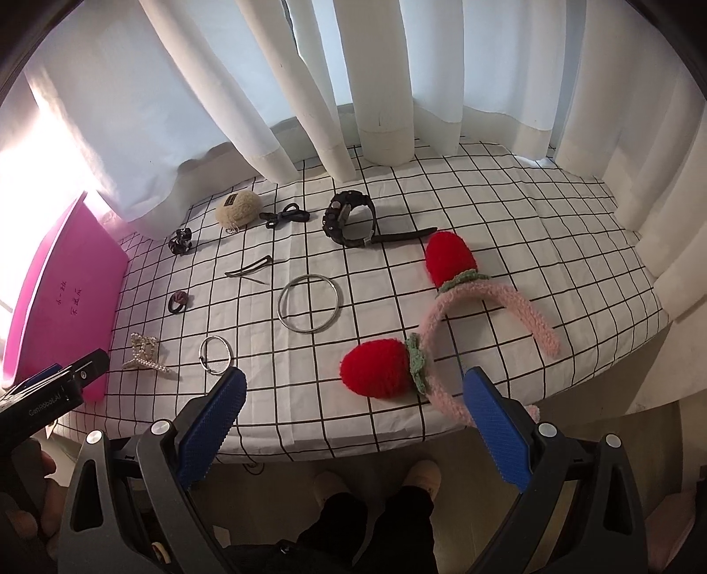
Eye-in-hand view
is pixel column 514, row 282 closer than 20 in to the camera yes
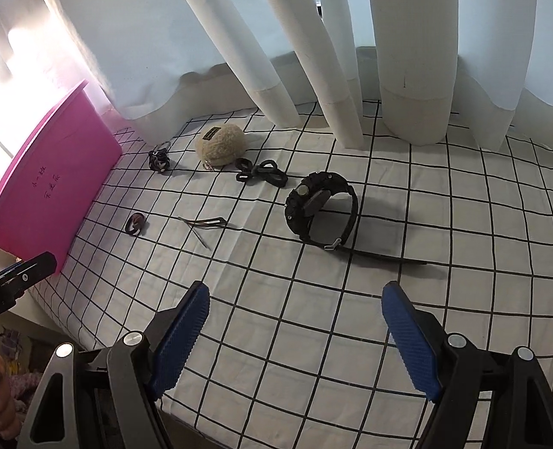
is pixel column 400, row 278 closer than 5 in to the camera no
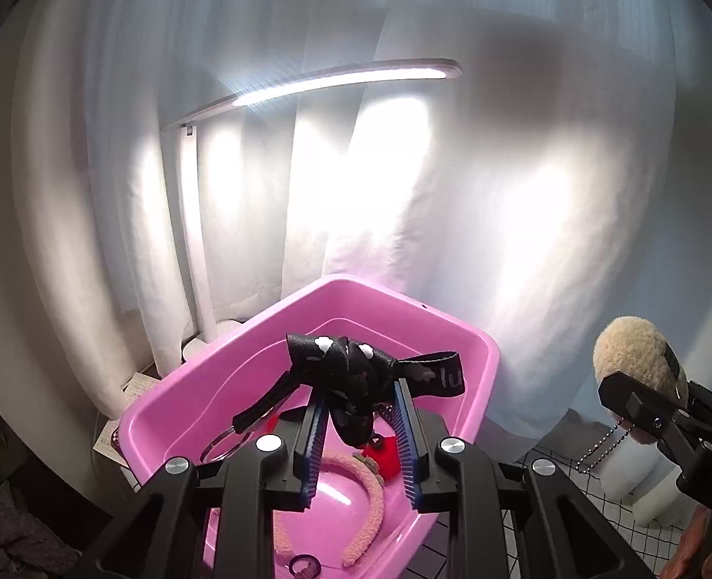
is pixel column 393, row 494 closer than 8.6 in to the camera no
